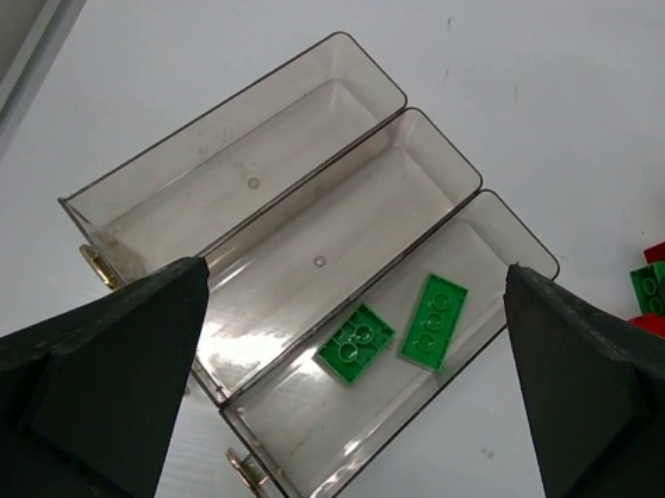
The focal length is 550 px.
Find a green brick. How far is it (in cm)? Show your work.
Position in the image: (647, 277)
Edges: (651, 264), (663, 315)
Size in pixels = sqrt((663 - 651)^2 + (315 - 264)^2) = 52 px
Physical size ≈ 4.0 cm
Depth = focal length * physical size / size in pixels = 550 * 4.0 / 52 = 42.3 cm
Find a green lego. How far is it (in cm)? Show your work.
Position in the image: (441, 300)
Edges: (419, 363), (448, 282)
Size in pixels = sqrt((448 - 419)^2 + (363 - 282)^2) = 86 px
Physical size ≈ 6.3 cm
Depth = focal length * physical size / size in pixels = 550 * 6.3 / 86 = 40.3 cm
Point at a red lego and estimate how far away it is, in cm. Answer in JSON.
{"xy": [660, 321], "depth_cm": 40.0}
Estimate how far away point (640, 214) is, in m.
0.46
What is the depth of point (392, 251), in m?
0.42
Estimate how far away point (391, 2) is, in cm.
49.3
